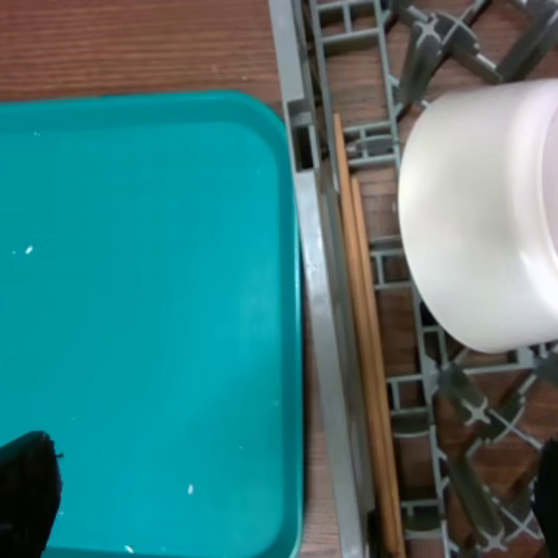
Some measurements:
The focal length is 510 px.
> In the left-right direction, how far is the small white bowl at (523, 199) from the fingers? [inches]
3.0 inches to the right.
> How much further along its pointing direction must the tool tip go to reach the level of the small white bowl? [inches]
3.7 inches.
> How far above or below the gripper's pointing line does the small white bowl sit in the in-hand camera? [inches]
1.0 inches up.
